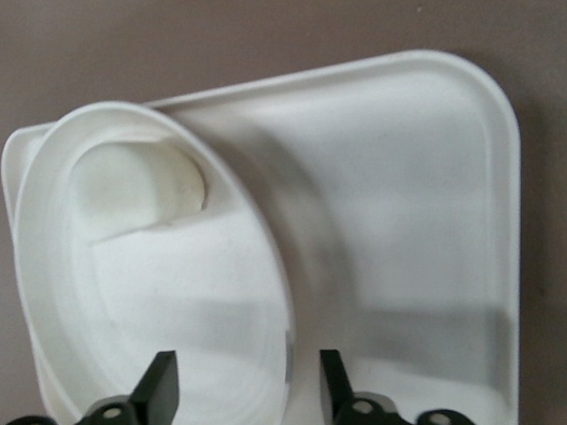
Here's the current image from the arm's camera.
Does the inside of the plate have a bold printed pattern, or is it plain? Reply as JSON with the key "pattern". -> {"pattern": "plain"}
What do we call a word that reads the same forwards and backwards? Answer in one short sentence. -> It is called a palindrome.
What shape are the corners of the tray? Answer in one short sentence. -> The tray's corners are rounded.
How far off is the tray @ (412, 206) from whoever took this picture? No need to be exact. Answer in a sentence. -> The camera depth at the tray @ (412, 206) is 160 mm.
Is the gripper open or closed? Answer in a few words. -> It is open.
